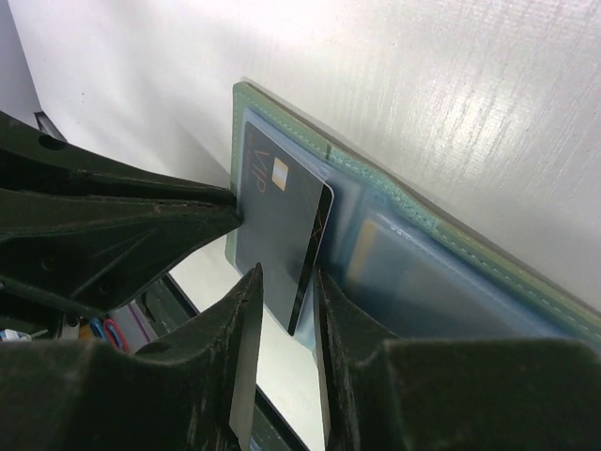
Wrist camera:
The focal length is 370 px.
[request] What's the depth of the black card near (285, 202) in this frame in centimeters? Answer in a sentence.
[reply] I'd say 15 centimeters.
